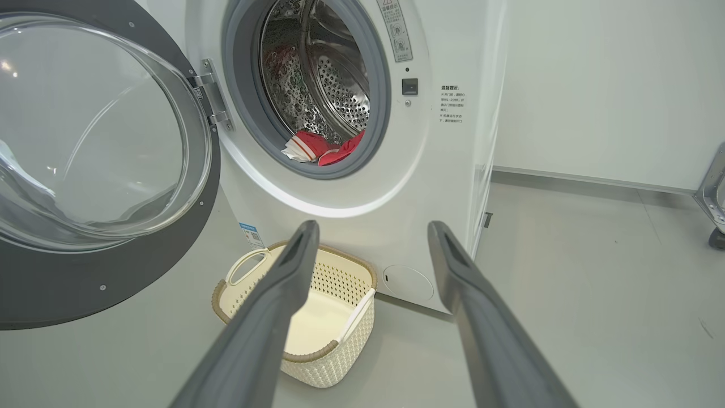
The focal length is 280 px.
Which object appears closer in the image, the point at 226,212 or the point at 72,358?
the point at 72,358

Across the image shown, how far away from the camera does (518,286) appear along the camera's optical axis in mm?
687

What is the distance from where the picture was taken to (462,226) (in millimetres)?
469

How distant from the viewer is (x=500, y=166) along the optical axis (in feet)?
3.314

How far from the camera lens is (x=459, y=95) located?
360 millimetres

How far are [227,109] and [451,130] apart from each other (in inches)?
17.57

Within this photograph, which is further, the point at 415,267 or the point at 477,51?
the point at 415,267

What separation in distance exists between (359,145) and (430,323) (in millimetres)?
415

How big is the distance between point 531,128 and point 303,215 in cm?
77.9

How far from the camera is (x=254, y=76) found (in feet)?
1.778

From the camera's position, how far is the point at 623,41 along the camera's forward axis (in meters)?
0.678

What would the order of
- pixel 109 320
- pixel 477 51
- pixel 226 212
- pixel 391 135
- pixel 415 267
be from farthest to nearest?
pixel 226 212 > pixel 109 320 > pixel 415 267 > pixel 391 135 > pixel 477 51

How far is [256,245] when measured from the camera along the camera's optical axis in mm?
795

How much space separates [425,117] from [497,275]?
0.496 meters

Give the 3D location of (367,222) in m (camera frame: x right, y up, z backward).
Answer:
(0.010, 0.004, -0.559)

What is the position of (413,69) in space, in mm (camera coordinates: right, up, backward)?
(69, 210, -381)

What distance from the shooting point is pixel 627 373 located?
1.620ft

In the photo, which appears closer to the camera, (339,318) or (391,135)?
(391,135)

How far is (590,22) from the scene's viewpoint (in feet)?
2.255

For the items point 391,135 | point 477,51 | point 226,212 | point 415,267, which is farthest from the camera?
point 226,212

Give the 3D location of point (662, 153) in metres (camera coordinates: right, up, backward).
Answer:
(0.862, 0.204, -0.775)

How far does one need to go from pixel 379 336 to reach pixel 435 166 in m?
0.388

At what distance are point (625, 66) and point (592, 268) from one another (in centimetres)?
53.0
